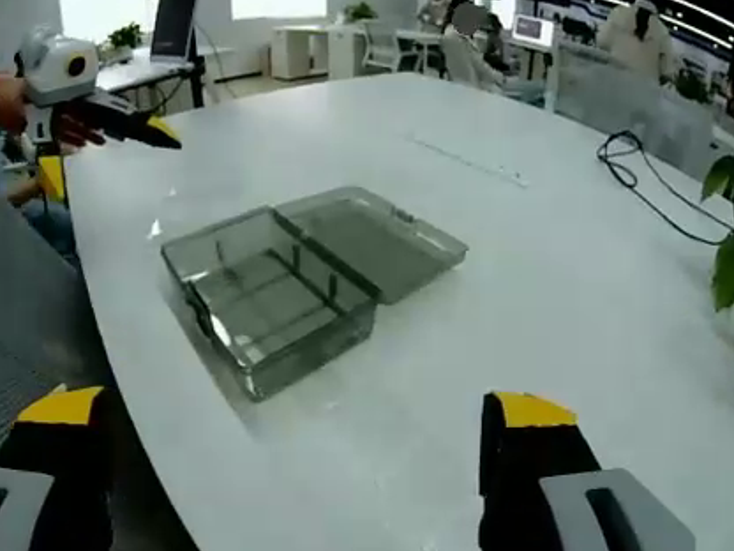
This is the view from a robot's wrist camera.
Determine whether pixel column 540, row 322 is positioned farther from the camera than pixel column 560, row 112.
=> No
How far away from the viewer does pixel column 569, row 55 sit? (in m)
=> 1.336
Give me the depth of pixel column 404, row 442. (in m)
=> 0.230
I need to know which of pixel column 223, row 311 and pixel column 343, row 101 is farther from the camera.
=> pixel column 343, row 101
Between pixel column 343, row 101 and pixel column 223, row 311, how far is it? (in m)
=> 0.735
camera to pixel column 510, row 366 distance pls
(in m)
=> 0.282
